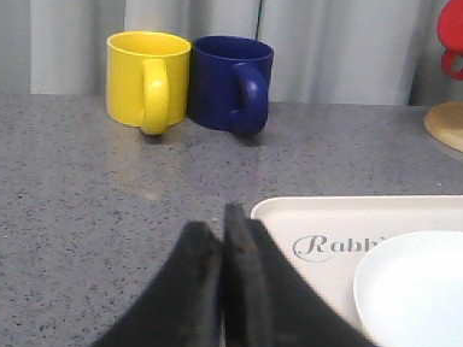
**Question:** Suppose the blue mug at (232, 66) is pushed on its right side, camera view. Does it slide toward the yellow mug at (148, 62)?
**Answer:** yes

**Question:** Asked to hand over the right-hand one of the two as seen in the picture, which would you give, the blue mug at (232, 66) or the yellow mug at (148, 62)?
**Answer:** the blue mug

